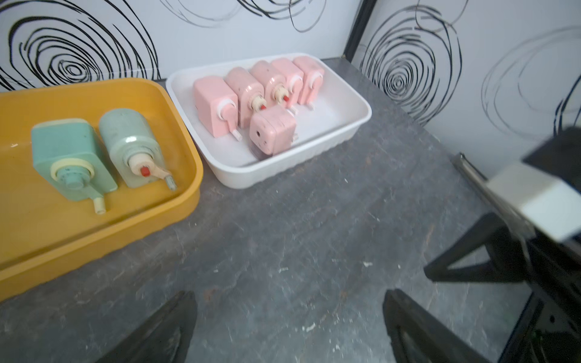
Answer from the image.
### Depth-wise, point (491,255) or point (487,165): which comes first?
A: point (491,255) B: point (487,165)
A

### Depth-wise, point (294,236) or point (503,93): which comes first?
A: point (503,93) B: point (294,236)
B

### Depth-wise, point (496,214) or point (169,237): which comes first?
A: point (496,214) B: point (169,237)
A

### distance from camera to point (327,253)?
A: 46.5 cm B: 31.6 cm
B

